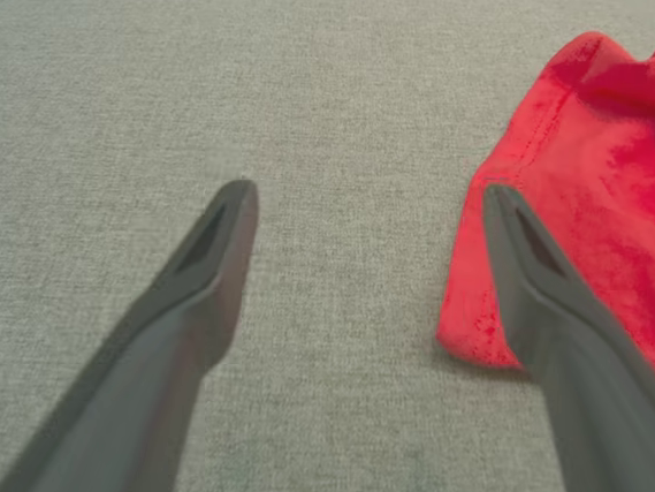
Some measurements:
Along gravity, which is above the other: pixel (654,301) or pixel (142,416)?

It's pixel (142,416).

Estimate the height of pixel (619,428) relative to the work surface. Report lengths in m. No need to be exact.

Its height is 0.10 meters.

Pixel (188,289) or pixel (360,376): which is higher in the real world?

It's pixel (188,289).

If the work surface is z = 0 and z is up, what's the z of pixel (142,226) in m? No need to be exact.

It's 0.00 meters up.

